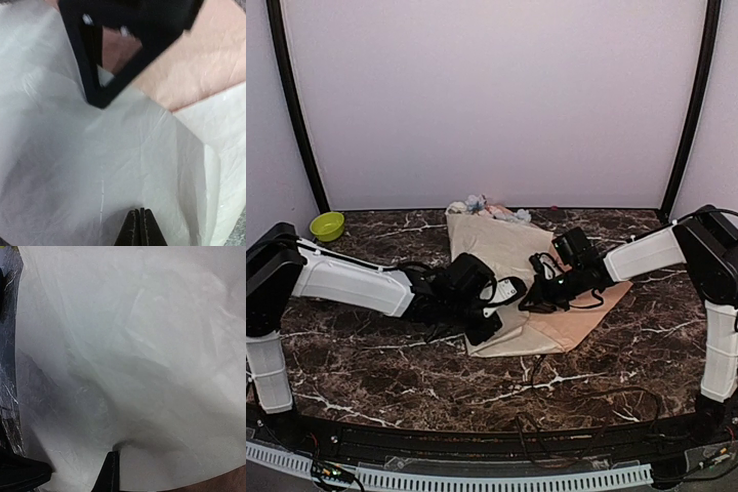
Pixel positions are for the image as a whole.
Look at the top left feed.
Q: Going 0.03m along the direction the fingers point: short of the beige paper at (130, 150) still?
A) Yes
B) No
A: A)
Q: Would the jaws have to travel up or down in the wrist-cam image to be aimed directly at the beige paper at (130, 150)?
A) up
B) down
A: A)
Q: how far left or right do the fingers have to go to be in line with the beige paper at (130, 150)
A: 0.007m to the left
